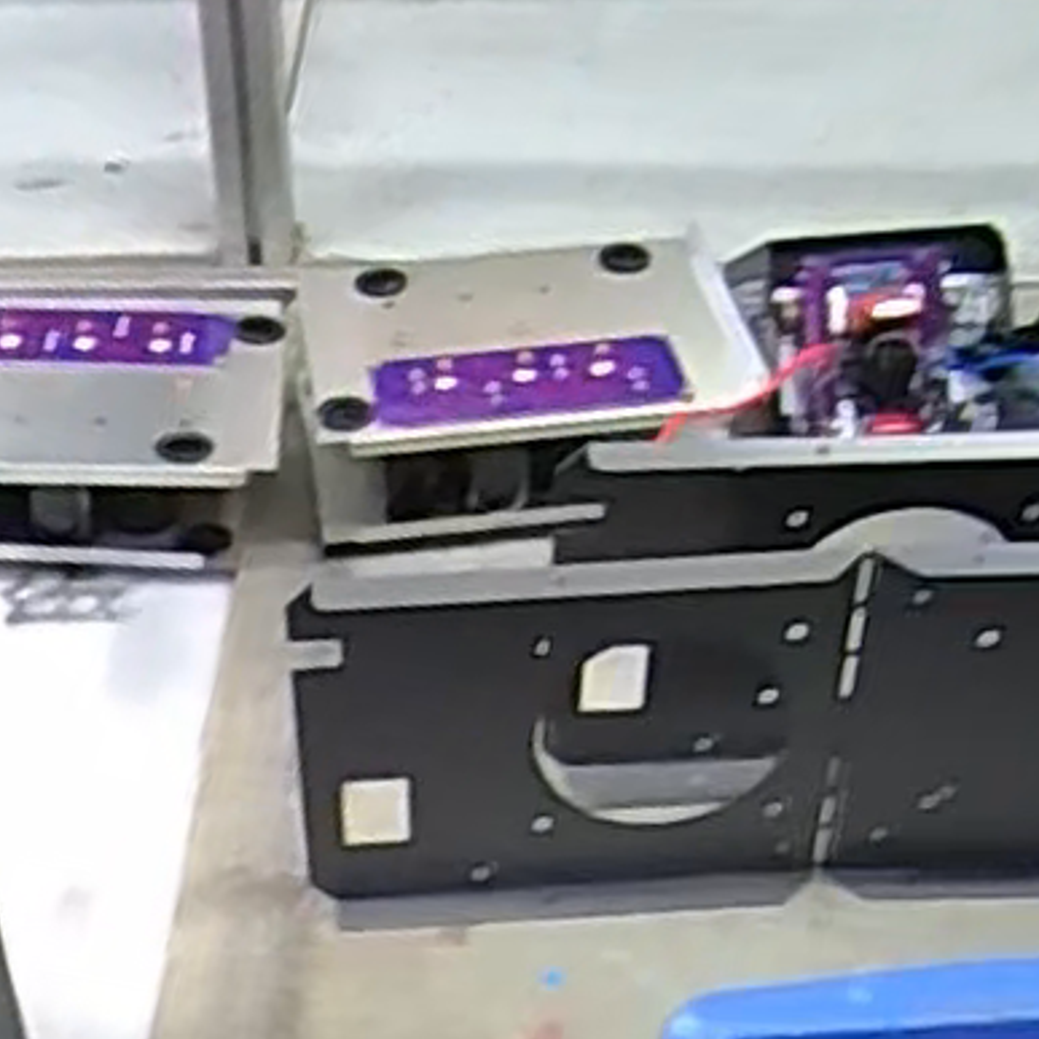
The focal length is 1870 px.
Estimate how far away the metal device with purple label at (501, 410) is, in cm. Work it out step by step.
Edge pixels: (303, 410), (767, 372)
Real size ≈ 22.0 cm
Apparent size = √((767 − 303)² + (410 − 372)²) = 466 px
Distance from the camera = focal length × real size / apparent size = 1870 × 22.0 / 466 = 88.3 cm
